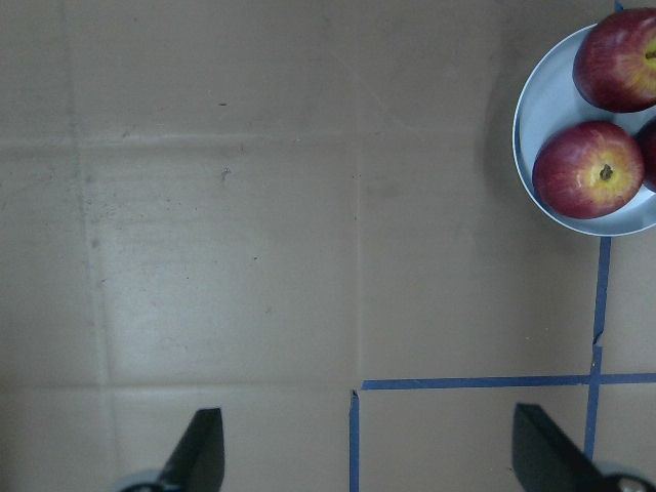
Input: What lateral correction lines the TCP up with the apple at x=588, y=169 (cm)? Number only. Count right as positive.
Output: +18.5
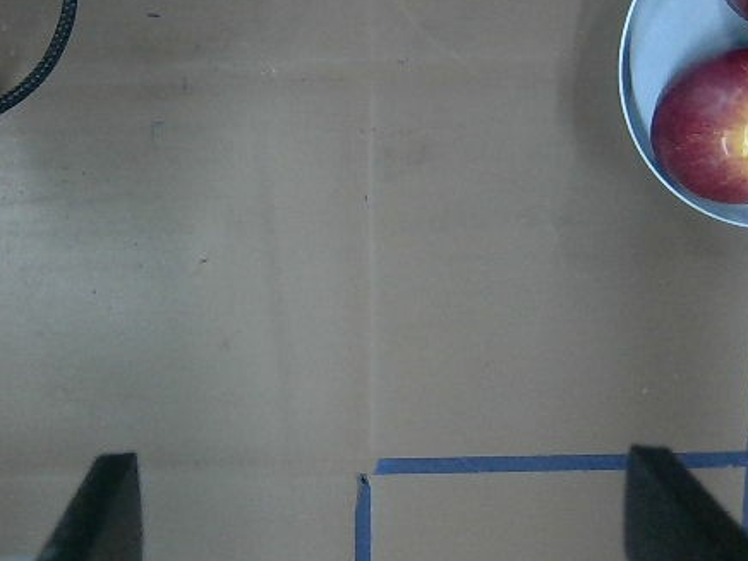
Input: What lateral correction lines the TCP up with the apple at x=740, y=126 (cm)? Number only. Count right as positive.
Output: +18.8
